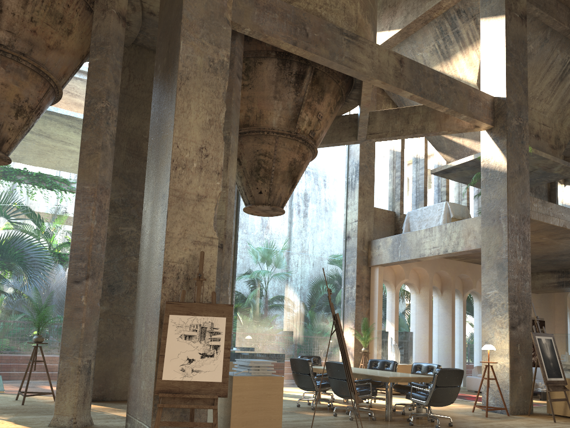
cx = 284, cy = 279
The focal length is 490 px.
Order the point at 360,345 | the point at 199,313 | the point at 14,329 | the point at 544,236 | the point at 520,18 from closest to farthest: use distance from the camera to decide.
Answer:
the point at 199,313, the point at 520,18, the point at 544,236, the point at 360,345, the point at 14,329

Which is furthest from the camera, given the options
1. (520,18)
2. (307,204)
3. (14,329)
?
(307,204)

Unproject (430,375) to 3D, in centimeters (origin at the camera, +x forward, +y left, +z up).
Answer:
(891, -264, -174)

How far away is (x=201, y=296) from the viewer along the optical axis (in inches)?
217

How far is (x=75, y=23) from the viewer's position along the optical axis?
7.17 meters

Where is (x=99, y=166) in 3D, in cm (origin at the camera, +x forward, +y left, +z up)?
(644, 244, 150)

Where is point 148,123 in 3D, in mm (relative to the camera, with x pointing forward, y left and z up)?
(8986, 2500, 2867)

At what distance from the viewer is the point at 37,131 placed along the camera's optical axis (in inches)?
1683

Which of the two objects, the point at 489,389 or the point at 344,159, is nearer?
the point at 489,389

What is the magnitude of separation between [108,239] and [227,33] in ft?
13.6

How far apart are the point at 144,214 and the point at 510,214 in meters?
7.04

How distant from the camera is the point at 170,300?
532 cm

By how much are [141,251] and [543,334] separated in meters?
7.34

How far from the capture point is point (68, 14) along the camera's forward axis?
699cm

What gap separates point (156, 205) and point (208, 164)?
80 centimetres

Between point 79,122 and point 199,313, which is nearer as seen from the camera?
point 199,313

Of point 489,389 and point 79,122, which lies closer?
point 489,389

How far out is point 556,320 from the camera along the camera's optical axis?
59.1ft

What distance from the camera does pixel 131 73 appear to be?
8892 mm

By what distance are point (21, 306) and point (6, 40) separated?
35.0 meters

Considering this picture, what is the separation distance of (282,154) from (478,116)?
4.09 metres

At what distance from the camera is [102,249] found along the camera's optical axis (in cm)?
653

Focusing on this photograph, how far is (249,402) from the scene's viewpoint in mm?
6133
